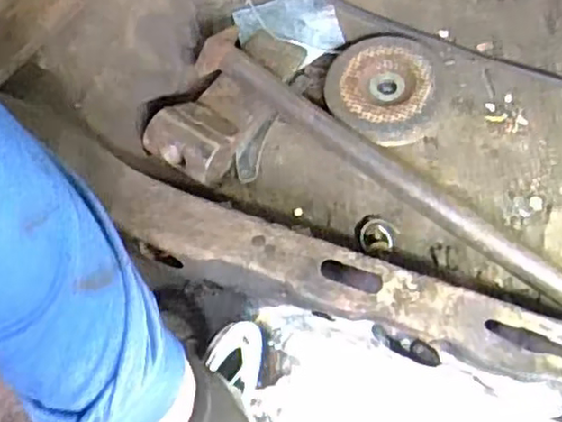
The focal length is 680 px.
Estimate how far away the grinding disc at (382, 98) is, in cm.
54.1
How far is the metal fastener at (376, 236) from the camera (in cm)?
50.4
